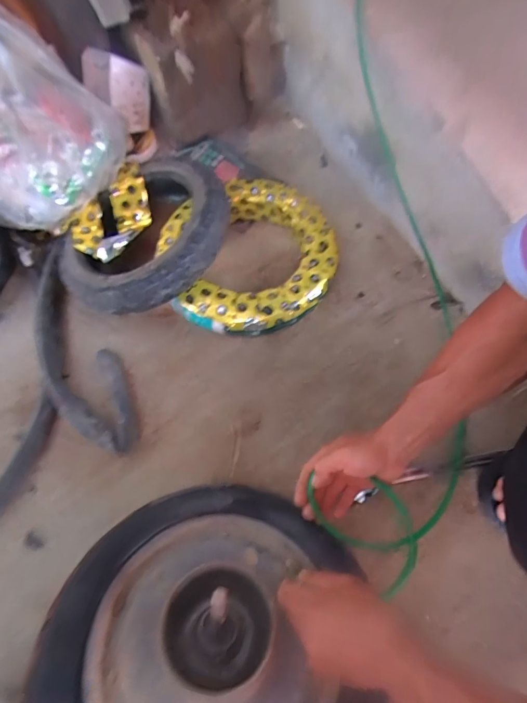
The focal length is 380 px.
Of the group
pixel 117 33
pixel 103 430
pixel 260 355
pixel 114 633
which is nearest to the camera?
pixel 114 633

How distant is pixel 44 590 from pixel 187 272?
54.8 centimetres

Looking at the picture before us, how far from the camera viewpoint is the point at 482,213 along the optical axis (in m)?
0.612

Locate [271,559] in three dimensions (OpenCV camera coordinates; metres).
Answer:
(0.010, 0.267, 0.483)

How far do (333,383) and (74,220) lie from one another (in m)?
0.646

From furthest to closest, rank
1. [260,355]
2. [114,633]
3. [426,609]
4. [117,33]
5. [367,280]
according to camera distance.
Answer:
[117,33]
[367,280]
[260,355]
[426,609]
[114,633]

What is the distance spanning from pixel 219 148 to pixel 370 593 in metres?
1.027

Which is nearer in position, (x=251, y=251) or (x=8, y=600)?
(x=8, y=600)

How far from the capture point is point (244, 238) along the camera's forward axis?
858 mm

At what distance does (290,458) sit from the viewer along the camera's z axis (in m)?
0.623

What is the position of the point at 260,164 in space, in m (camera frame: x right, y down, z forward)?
(-0.008, -0.496, 0.994)

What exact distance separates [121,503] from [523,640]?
0.601m

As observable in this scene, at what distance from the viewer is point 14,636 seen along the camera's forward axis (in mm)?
541

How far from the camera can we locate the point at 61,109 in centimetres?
69.7

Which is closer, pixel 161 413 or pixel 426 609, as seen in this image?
pixel 426 609

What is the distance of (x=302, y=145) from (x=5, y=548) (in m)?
1.057

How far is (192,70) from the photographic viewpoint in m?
0.836

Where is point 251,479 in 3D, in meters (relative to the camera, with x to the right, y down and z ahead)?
(-0.020, 0.206, 0.606)

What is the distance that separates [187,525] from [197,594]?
0.308ft

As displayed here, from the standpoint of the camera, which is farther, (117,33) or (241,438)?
(117,33)

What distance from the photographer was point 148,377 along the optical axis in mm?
718

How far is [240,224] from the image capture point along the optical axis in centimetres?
88.3

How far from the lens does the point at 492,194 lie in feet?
1.995
